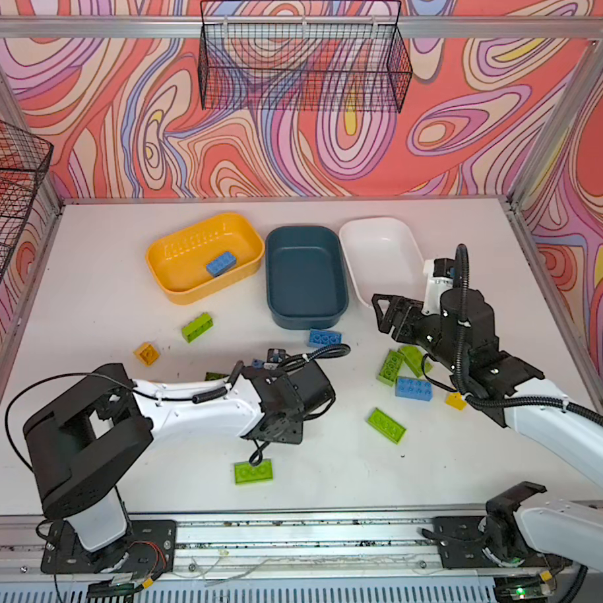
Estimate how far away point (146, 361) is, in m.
0.941
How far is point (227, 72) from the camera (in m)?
1.037
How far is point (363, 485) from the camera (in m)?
0.815
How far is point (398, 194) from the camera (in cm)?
128.2
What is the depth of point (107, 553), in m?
0.634
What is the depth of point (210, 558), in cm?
73.6
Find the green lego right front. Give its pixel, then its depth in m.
(392, 429), 0.863 m
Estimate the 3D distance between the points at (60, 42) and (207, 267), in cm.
54.9
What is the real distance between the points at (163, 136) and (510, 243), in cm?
87.6
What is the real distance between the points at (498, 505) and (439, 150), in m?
0.792
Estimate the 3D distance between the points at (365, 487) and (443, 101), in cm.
81.7
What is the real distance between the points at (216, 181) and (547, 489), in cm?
92.6
